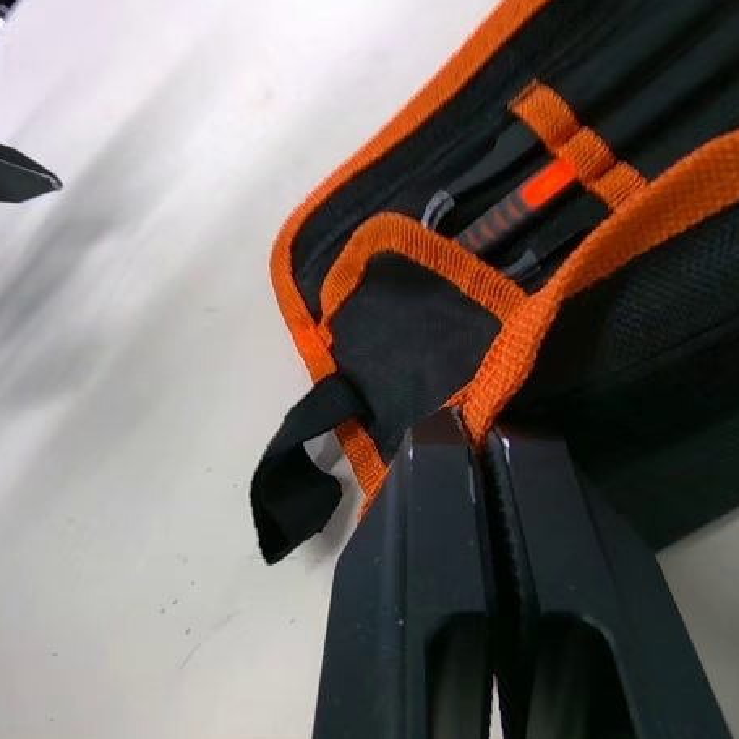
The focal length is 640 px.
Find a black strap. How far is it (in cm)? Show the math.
Location: (295, 496)
Edges: (263, 555), (348, 384)
Apparent span = sqrt((348 - 263)^2 + (555 - 384)^2) = 191 px
True span: about 4.9 cm
Depth = focal length * true span / apparent span = 640 * 4.9 / 191 = 16.4 cm
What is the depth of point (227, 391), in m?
0.21
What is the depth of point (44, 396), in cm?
27.1
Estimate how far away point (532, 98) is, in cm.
16.9
